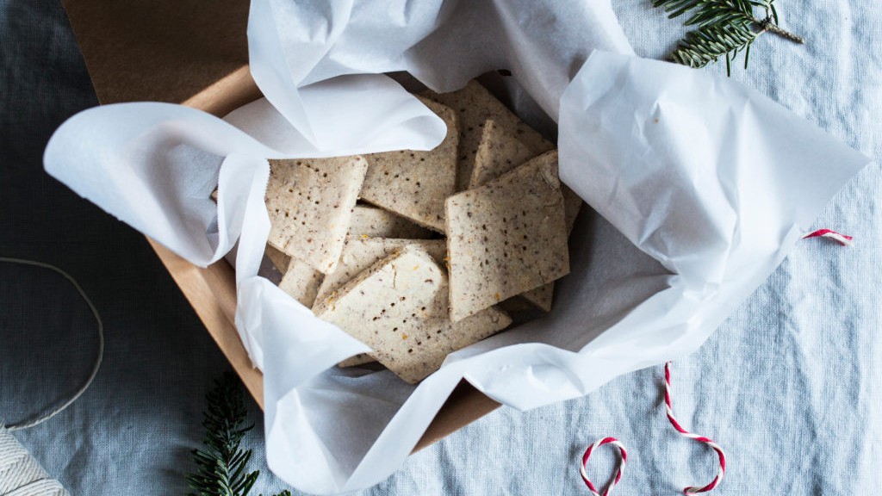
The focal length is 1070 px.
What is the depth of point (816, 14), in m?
0.521
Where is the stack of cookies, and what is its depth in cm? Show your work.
Location: (425, 235)
Edge pixels: (280, 282), (568, 189)
Size in the image = sqrt((568 - 280)^2 + (282 - 189)^2) = 303 px
Actual size ≈ 13.5 cm
Depth = focal length * actual size / size in the image = 1070 * 13.5 / 303 = 47.7 cm
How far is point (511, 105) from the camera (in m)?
0.504
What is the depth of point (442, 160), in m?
0.487
